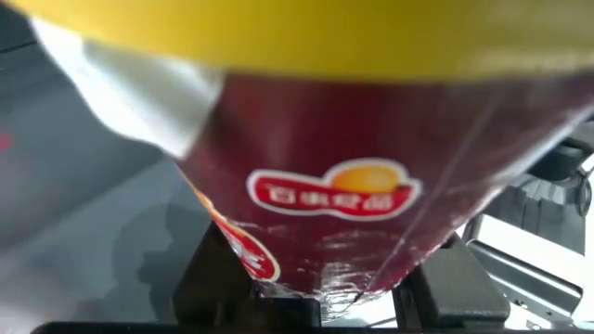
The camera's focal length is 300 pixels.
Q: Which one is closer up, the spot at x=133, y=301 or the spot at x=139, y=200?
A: The spot at x=133, y=301.
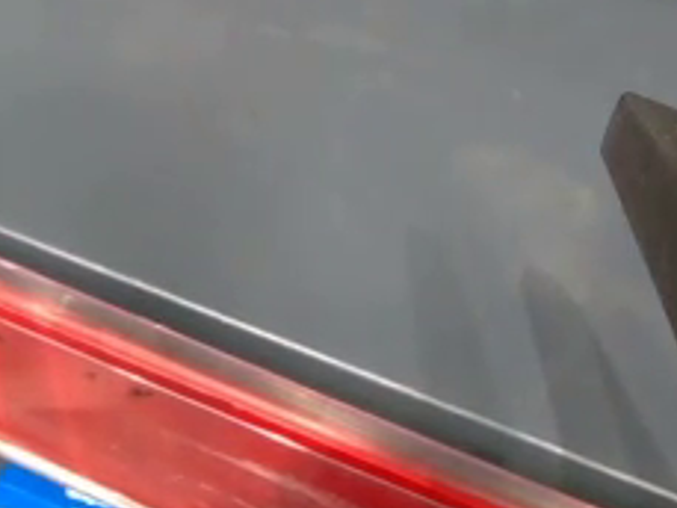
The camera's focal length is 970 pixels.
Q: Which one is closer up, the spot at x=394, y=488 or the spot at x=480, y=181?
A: The spot at x=394, y=488.
